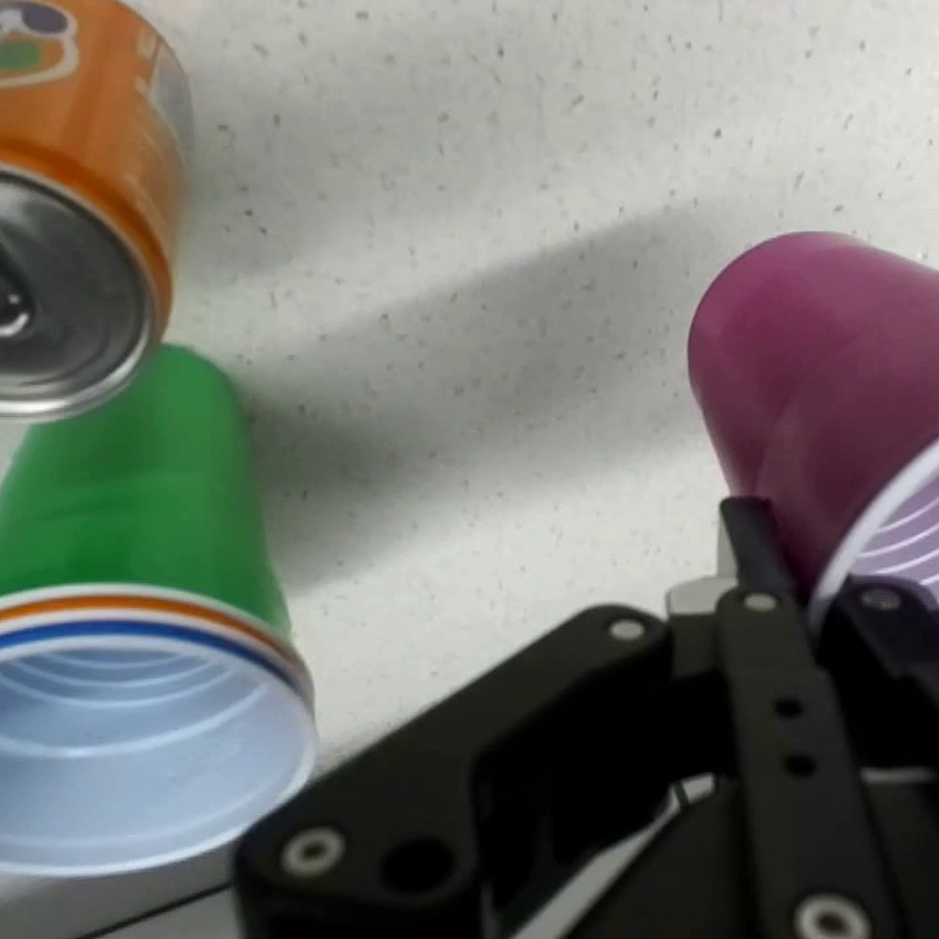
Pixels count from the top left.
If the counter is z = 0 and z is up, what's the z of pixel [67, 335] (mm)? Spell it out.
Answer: One hundred four millimetres.
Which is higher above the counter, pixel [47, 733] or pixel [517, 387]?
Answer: Pixel [47, 733].
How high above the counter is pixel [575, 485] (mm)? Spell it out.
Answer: Zero millimetres.
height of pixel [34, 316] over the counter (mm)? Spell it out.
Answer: One hundred five millimetres.
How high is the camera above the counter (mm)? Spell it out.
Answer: Two hundred sixty-nine millimetres.
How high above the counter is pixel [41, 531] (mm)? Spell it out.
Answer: One hundred seven millimetres.
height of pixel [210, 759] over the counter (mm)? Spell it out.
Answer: One hundred twenty-three millimetres.
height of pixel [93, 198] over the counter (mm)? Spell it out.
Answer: One hundred one millimetres.
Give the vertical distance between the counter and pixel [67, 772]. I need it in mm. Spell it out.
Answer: One hundred twenty millimetres.
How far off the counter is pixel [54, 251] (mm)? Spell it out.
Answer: One hundred four millimetres.
